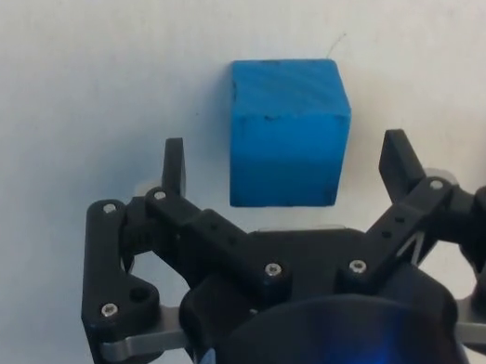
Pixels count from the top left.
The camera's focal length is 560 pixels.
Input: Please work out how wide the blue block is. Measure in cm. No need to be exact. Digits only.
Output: 5
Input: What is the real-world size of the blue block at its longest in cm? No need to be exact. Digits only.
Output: 7
